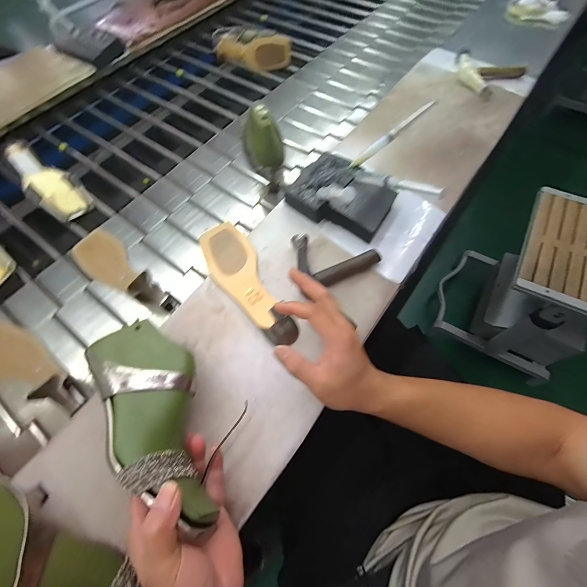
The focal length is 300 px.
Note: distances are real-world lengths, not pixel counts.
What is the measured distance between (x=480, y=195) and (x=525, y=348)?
0.534 meters

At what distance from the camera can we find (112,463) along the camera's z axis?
0.863 feet

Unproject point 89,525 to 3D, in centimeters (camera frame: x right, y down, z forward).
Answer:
(-22.3, 25.3, 32.6)

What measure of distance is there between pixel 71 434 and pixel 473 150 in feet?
2.578

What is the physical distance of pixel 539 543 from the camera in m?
0.225

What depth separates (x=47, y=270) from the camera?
55.3cm

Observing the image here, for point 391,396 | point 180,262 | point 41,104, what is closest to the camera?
point 391,396

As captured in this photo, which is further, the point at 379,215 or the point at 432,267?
the point at 432,267

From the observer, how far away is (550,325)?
778mm

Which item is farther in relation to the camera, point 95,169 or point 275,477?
point 95,169

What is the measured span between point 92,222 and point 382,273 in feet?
1.891

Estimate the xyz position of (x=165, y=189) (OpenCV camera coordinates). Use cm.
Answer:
(-27.3, -22.2, 64.0)

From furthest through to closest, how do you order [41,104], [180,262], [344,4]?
[344,4]
[41,104]
[180,262]

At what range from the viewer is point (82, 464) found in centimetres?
35.2

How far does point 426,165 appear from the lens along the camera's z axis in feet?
1.895

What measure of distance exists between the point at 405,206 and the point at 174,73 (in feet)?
2.587

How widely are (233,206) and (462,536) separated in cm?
60.7

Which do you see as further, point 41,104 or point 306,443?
point 41,104

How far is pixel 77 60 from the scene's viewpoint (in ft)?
2.584

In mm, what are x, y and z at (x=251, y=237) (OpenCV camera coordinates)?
(-70, -93, 500)

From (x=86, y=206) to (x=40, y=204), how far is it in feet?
0.247

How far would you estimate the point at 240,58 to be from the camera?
85.1cm

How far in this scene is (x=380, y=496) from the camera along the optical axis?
46.6cm
